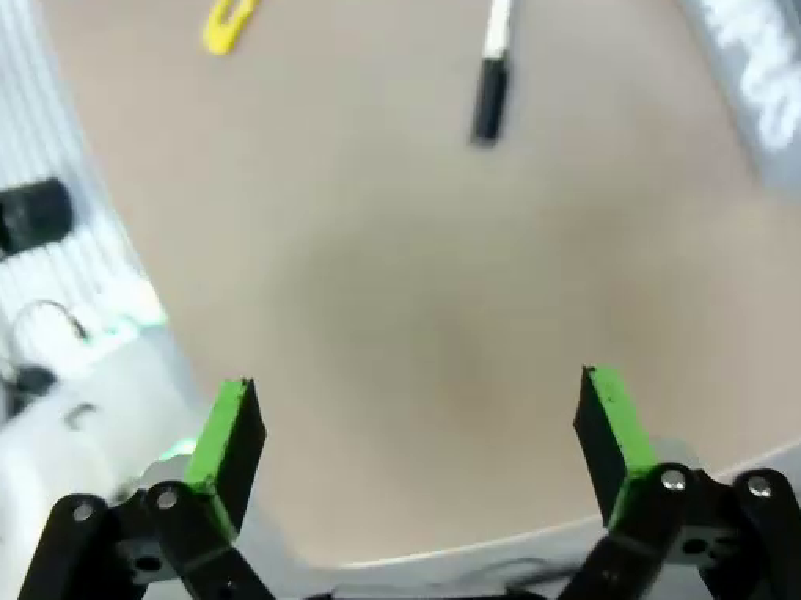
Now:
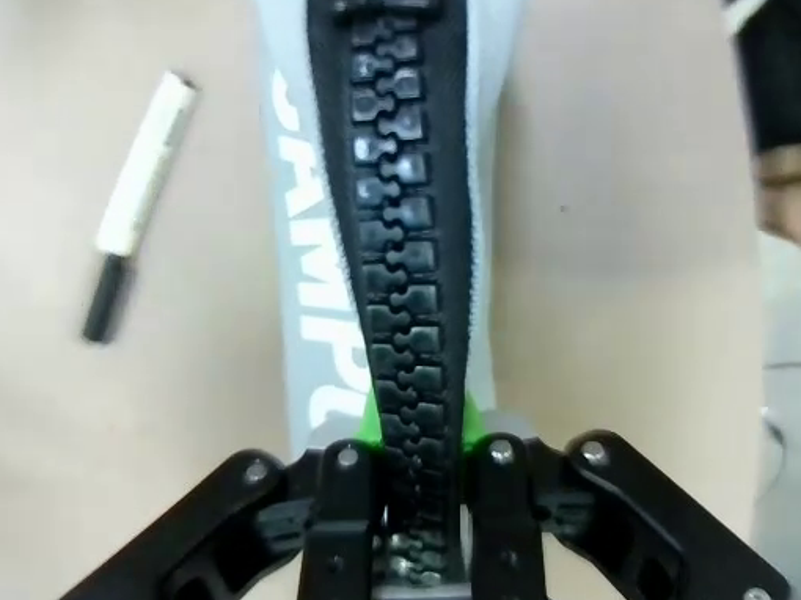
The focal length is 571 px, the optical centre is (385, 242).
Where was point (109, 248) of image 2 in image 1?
[490, 54]
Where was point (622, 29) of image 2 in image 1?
out of view
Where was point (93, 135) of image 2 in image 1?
out of view
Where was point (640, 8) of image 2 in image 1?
out of view
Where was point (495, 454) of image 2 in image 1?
on the gripper
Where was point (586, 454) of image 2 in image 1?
on the gripper
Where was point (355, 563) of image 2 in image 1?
on the gripper
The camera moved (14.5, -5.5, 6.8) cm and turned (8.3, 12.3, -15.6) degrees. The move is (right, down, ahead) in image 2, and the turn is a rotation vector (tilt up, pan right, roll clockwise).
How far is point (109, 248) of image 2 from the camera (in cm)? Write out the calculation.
In image 1: (490, 54)
Lens distortion: too large to triangulate
Depth by eye ≈ 25.5 cm
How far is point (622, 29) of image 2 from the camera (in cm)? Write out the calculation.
In image 1: out of view, so can't triangulate
Depth by eye ≈ 22.9 cm
